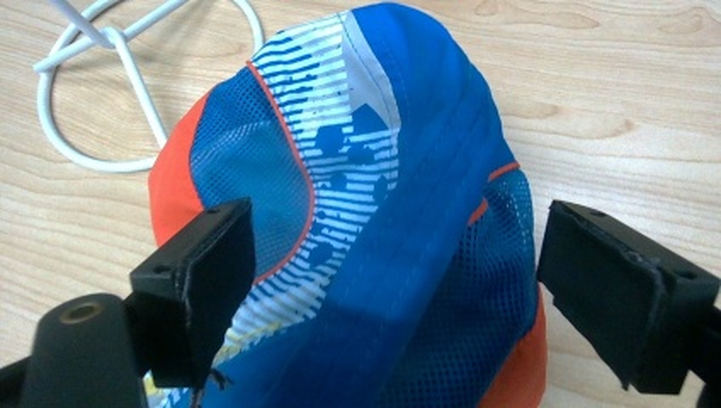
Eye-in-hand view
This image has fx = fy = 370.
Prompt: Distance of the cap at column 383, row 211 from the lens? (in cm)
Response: about 8.6cm

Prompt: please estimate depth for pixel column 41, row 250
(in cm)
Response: about 18.9cm

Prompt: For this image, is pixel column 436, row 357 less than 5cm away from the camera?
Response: no

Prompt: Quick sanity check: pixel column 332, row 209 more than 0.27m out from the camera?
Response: no

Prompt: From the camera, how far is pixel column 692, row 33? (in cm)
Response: about 18.9cm

